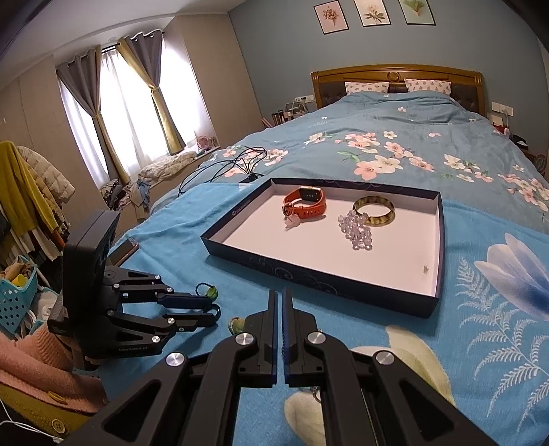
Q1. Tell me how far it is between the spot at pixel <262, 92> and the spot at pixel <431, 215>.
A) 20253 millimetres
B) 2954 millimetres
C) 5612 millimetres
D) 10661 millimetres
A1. B

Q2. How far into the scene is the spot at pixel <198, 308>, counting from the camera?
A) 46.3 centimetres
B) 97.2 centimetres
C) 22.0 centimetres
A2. C

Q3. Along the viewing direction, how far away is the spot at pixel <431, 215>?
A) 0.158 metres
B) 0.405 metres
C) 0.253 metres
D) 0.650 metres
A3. C

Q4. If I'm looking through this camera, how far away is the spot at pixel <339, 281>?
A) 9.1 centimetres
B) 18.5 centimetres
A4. B

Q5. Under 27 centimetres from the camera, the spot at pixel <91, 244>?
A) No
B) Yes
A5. B

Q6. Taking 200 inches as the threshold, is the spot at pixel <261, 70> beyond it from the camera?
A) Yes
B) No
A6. B

